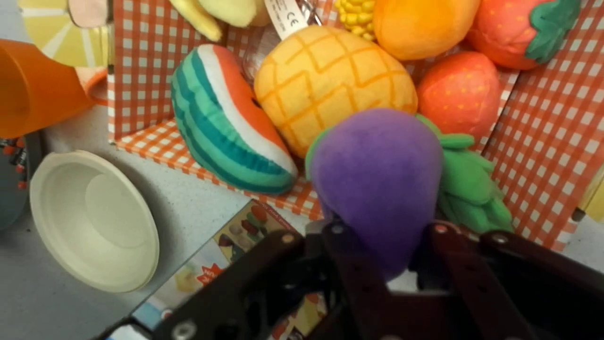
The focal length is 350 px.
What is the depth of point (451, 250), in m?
0.107
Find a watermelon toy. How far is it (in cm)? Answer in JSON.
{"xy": [231, 123], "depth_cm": 19.3}
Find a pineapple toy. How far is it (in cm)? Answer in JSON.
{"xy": [330, 80], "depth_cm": 19.1}
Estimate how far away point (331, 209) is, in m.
0.141
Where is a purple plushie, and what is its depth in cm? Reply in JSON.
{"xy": [377, 165], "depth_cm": 13.1}
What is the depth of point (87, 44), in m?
0.199
